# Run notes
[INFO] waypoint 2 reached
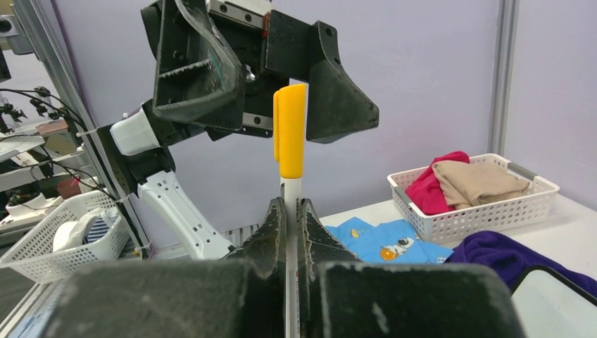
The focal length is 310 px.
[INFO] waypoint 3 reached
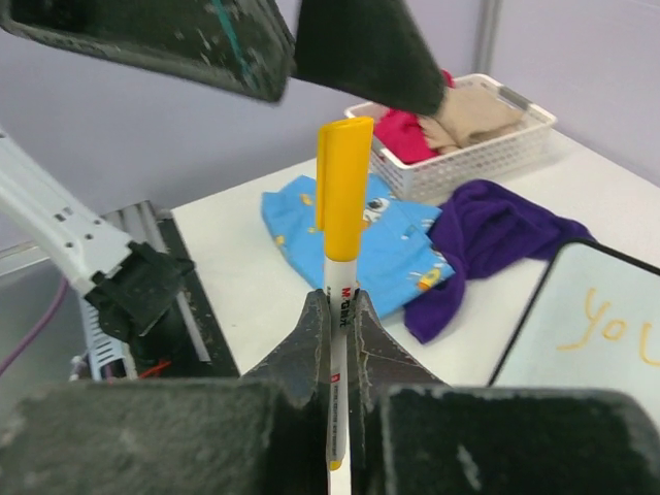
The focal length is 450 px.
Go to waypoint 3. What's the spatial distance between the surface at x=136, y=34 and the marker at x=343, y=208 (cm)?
6.9

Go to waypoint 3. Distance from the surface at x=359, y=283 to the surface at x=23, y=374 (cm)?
42.4

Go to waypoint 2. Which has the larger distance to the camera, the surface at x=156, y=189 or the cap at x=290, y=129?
surface at x=156, y=189

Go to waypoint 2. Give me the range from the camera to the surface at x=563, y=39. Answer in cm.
64.1

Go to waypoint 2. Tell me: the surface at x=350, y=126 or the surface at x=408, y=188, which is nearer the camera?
surface at x=350, y=126

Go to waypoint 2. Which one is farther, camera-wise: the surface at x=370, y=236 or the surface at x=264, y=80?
surface at x=370, y=236

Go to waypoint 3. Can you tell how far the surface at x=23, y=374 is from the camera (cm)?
54.7

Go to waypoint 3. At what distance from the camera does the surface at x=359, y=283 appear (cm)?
58.1

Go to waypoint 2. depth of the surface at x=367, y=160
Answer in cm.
84.1

